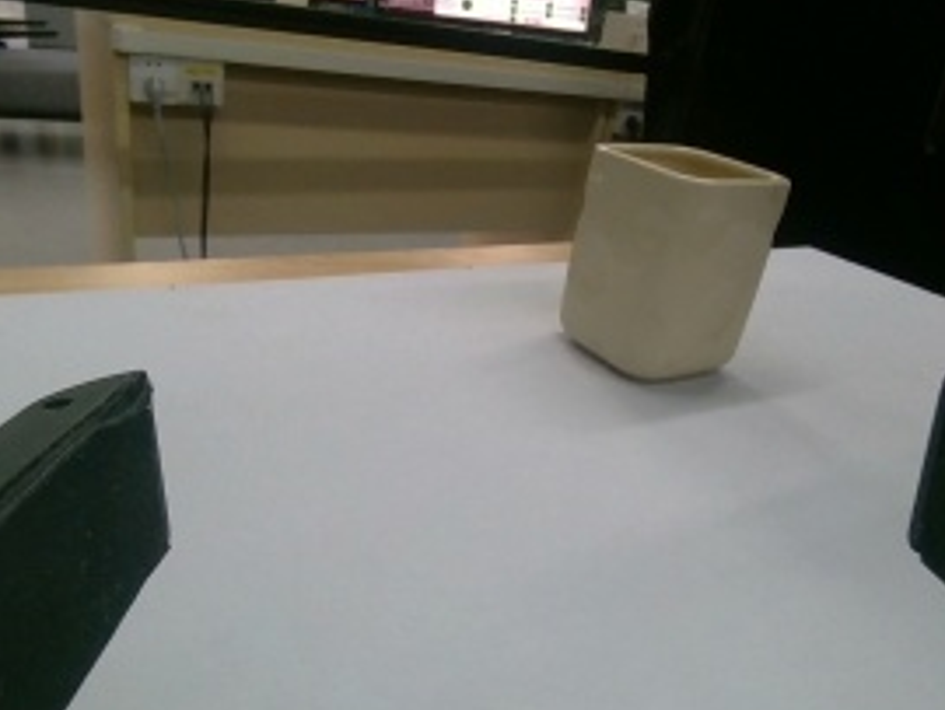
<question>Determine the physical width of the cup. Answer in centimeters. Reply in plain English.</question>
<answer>It measures about 9.8cm.</answer>
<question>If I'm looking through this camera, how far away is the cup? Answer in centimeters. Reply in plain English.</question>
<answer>Looks like 36.2cm.</answer>
